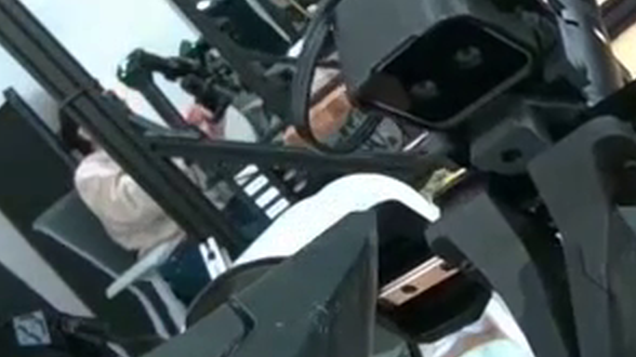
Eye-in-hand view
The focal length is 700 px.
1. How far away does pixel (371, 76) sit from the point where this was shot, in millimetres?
I'd say 200 mm.
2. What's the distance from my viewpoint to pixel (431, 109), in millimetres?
Depth: 215 mm.
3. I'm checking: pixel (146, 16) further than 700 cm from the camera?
no
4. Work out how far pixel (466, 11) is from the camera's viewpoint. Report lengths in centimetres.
Close to 18.4 cm.
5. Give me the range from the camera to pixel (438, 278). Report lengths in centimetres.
The camera is 25.4 cm from pixel (438, 278).
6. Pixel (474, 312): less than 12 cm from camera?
no
